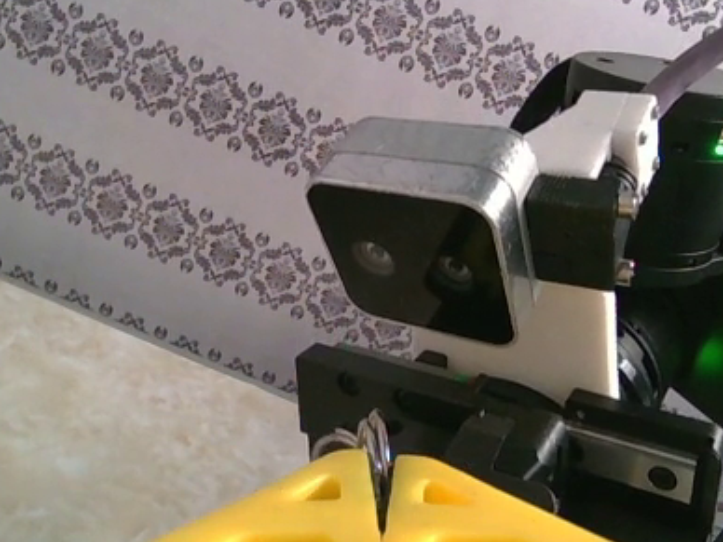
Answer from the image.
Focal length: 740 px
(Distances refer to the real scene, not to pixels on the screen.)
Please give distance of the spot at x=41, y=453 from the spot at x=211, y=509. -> 4.5 inches
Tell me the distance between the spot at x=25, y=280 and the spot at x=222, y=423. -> 11.8 inches
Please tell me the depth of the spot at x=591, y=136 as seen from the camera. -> 6.1 inches
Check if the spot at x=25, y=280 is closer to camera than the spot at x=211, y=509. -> No
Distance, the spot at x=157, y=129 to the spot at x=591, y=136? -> 23.6 inches
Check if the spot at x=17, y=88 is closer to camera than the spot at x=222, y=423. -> No
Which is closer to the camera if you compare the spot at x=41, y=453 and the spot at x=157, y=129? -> The spot at x=41, y=453
